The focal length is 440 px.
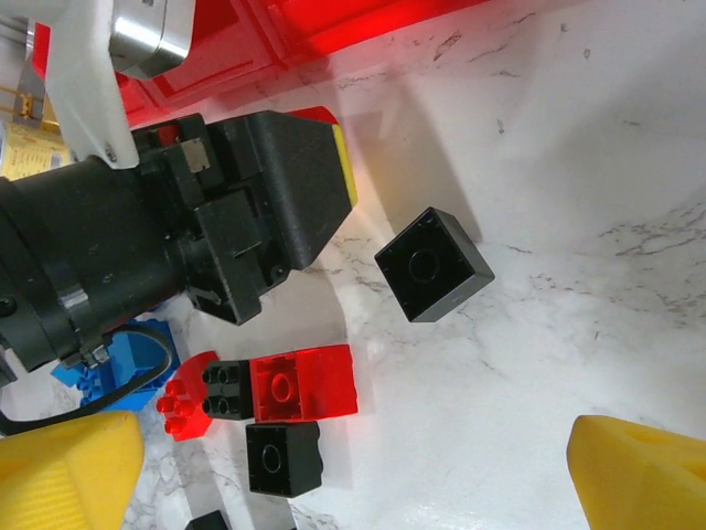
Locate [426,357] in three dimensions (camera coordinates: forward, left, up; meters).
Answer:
(0.183, -0.031, -0.037)

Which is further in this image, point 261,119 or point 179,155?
point 261,119

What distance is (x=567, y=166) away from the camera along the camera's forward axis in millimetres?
154

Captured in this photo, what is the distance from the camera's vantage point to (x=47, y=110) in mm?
507

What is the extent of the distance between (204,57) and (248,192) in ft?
0.44

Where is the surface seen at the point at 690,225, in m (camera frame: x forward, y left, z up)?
(0.130, -0.102, 0.013)

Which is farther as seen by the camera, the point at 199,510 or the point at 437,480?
the point at 199,510

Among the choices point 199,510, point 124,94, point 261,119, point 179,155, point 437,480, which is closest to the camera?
point 179,155

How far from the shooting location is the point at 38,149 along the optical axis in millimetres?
467

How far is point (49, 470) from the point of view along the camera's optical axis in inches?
2.64

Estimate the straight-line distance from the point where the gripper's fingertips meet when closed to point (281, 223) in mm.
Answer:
90

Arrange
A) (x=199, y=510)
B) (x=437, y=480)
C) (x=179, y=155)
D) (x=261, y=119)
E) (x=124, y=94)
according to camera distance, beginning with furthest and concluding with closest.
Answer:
(x=124, y=94) → (x=199, y=510) → (x=437, y=480) → (x=261, y=119) → (x=179, y=155)

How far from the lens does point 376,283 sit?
20.2cm

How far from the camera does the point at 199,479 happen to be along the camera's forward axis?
0.914ft

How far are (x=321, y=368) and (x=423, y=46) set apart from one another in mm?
153

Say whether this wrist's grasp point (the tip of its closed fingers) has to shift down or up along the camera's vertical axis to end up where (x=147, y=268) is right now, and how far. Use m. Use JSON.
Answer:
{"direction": "up", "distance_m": 0.036}

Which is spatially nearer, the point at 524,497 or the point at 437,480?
the point at 524,497

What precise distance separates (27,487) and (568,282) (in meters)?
0.15

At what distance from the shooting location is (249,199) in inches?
5.93

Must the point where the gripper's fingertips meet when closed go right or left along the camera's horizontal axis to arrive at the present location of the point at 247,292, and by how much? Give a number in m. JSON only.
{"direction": "left", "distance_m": 0.035}

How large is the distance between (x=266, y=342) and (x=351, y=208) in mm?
106

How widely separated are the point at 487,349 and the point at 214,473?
19.7cm

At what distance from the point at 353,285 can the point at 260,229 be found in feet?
0.23

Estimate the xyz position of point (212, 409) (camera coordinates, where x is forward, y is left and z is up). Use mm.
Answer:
(236, 77, -77)

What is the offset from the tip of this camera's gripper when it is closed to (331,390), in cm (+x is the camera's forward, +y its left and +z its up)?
(10.0, 1.0, -1.8)

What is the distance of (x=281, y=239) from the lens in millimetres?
164

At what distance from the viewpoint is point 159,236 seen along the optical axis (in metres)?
0.14
